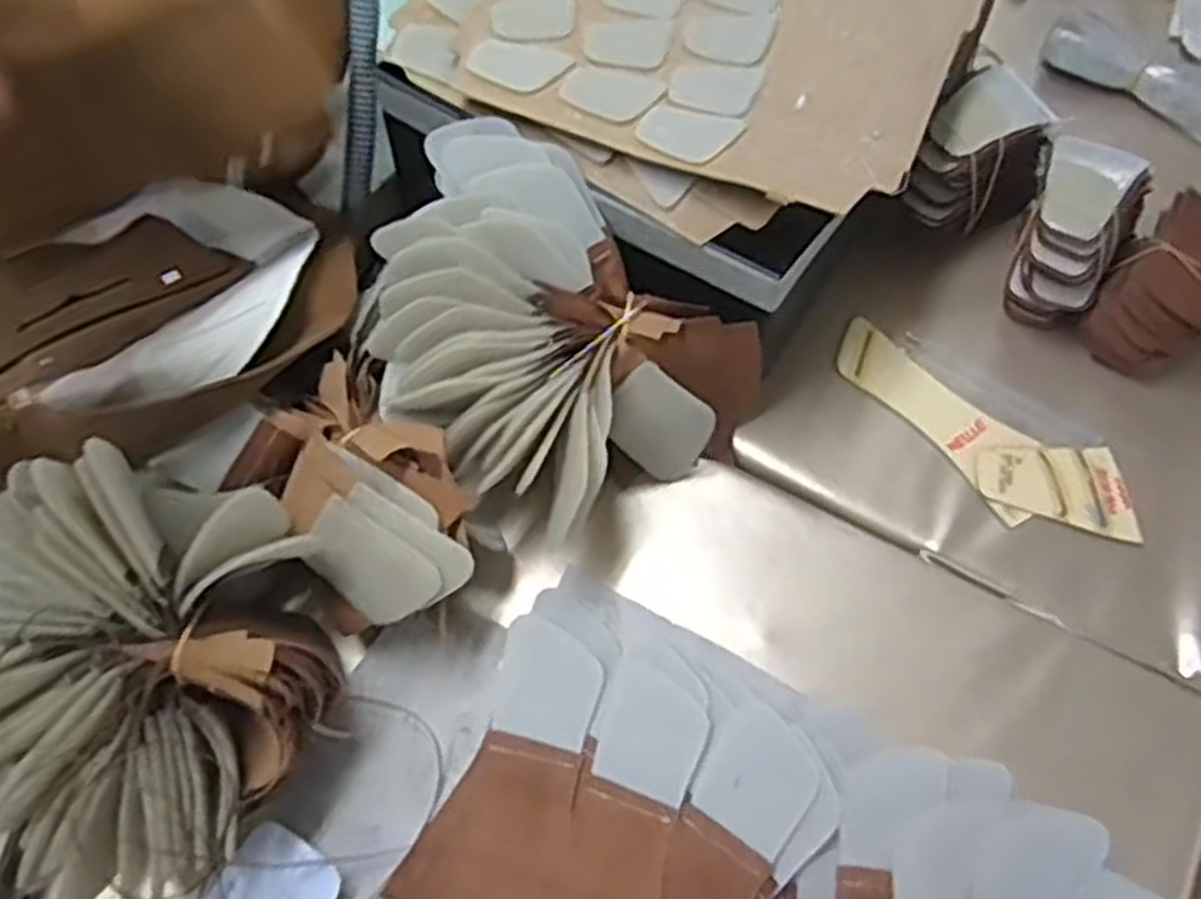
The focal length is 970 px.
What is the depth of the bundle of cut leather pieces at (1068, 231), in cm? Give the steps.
Edge pixels: (1104, 144), (1049, 328)
Actual size ≈ 11.3 cm
Apparent size = √((1104 − 1049)² + (328 − 144)²) = 192 px
Distance = focal length × actual size ÷ apparent size = 970 × 11.3 ÷ 192 = 57.1 cm
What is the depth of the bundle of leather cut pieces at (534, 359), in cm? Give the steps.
Edge pixels: (429, 135), (742, 422)
Actual size ≈ 21.4 cm
Apparent size = √((742 − 429)² + (422 − 135)²) = 425 px
Distance = focal length × actual size ÷ apparent size = 970 × 21.4 ÷ 425 = 48.8 cm
